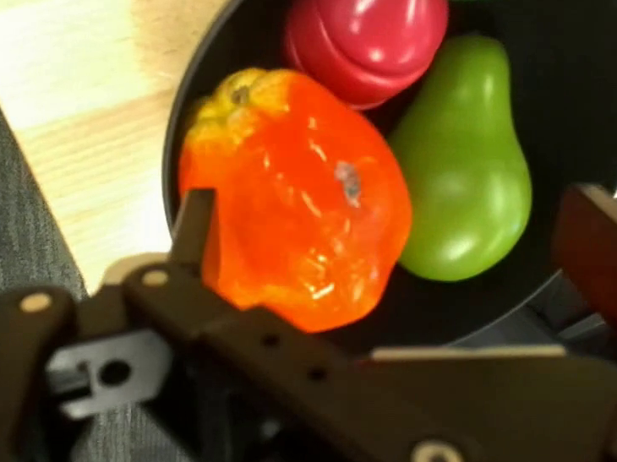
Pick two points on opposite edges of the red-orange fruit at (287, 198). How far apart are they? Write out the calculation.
True size ≈ 7.6 cm
Edge pixels: (181, 150), (401, 249)
Size in pixels = √((401 - 181)² + (249 - 150)²) = 241 px
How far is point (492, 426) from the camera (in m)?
0.081
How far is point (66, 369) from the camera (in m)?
0.099
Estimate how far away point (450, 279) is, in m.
0.254
